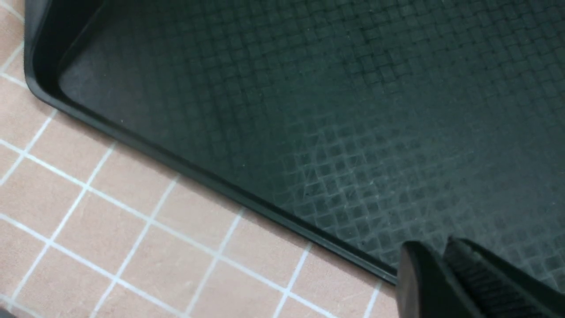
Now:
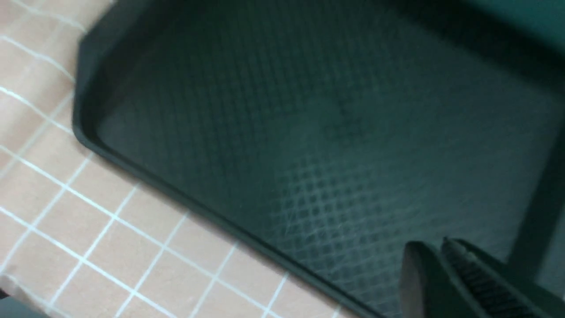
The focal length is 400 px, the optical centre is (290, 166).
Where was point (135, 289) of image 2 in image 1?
[117, 276]
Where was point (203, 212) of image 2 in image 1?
[196, 174]
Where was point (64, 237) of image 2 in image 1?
[25, 215]
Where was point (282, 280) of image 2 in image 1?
[304, 253]
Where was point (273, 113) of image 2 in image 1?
[278, 47]
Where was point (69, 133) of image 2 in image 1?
[24, 88]
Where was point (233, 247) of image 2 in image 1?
[237, 216]
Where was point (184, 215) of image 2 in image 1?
[173, 180]
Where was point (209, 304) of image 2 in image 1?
[212, 289]
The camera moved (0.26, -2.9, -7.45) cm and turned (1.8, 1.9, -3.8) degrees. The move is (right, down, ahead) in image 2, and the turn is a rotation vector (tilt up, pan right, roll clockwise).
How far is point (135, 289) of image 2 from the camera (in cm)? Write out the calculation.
Same point in image 1: (117, 276)
Lens distortion: small
Corrected for the turn = (117, 276) rotated by (-1.8, -1.9, 3.8) degrees = (92, 279)
Parallax in x = 92 - 135 = -43 px
Pixels from centre = 92 - 290 = -198 px
Depth = (focal length × move right - pixels from centre × move ahead) / parallax = (400 × 0.26 - (-198) × (-7.45)) / (-43) = (104 - 1475.1) / (-43) = -1371.1 / (-43) = 31.9 cm
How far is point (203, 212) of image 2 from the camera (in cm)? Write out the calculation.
Same point in image 1: (196, 174)
Lens distortion: small
Corrected for the turn = (196, 174) rotated by (-1.8, -1.9, 3.8) degrees = (181, 180)
Parallax in y = 180 - 212 = -32 px
Pixels from centre = 180 - 166 = 14 px
Depth = (focal length × move down - pixels from centre × move ahead) / parallax = (400 × (-2.9) - 14 × (-7.45)) / (-32) = (-1160 - (-104.3)) / (-32) = -1055.7 / (-32) = 33.0 cm
